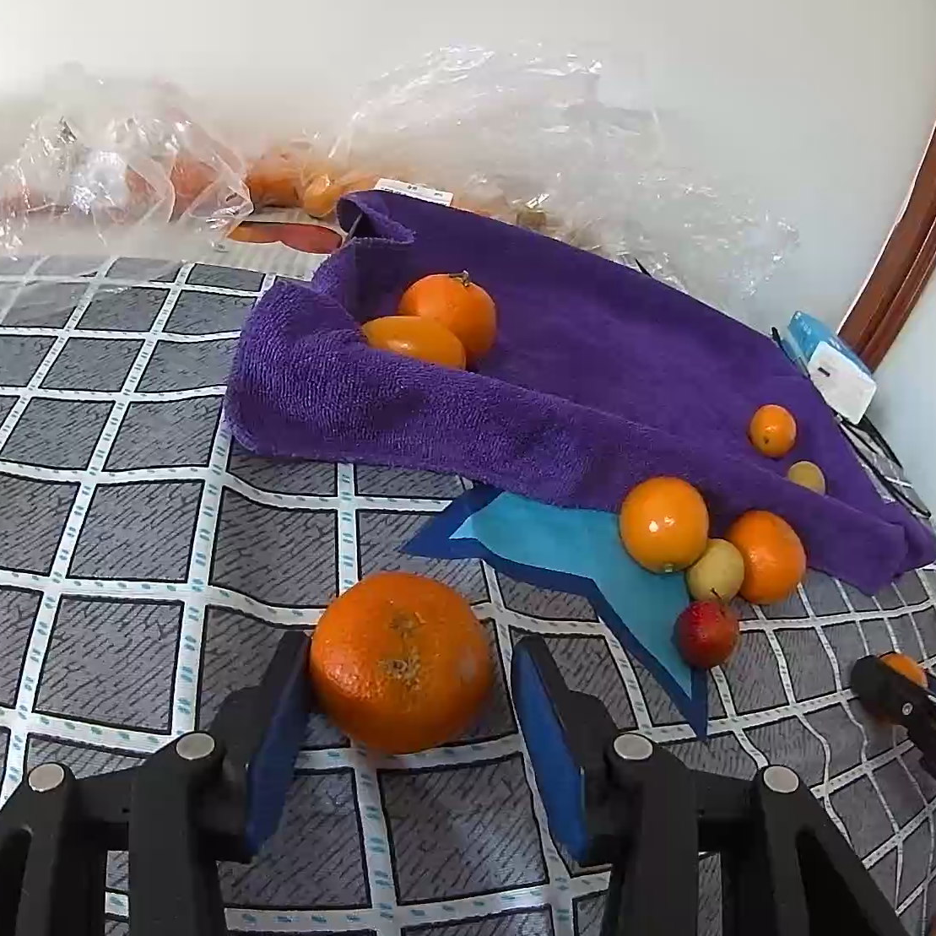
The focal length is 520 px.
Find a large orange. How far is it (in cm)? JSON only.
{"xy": [401, 667], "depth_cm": 10.1}
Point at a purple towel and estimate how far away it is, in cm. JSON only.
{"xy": [612, 381], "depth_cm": 25.4}
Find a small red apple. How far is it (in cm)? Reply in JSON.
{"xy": [706, 629], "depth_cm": 14.5}
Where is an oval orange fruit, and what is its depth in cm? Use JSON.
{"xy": [663, 514], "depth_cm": 16.3}
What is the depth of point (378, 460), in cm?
17.1
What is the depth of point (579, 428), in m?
0.164
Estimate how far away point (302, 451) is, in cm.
16.2
